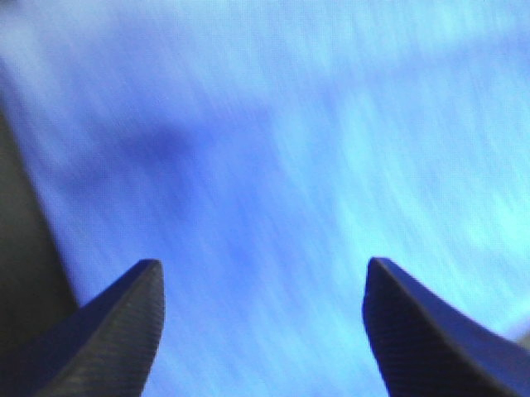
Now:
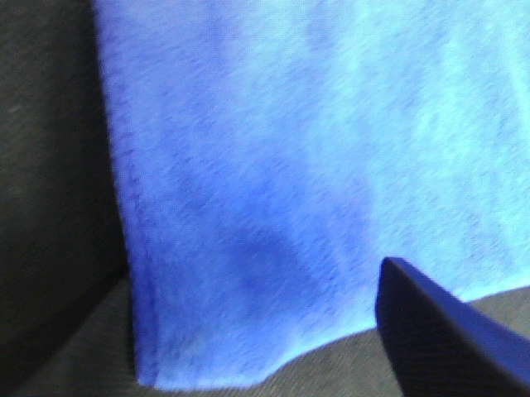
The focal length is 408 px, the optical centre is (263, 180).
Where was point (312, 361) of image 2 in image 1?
out of view
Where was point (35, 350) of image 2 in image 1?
on the gripper
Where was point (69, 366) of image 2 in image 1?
on the gripper
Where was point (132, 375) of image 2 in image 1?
on the gripper
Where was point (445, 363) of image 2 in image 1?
on the gripper
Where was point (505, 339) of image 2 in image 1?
on the gripper
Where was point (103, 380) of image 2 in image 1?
on the gripper
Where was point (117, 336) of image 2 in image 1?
on the gripper
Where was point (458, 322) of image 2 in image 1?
on the gripper
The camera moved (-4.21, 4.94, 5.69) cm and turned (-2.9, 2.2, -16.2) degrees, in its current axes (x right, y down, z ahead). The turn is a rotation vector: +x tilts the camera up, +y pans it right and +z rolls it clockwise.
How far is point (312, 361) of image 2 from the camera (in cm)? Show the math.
In image 1: out of view, so can't triangulate
Estimated depth ≈ 14.2 cm
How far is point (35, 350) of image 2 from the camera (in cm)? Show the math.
In image 1: it moves with the camera, so can't triangulate
Estimated depth ≈ 7.2 cm
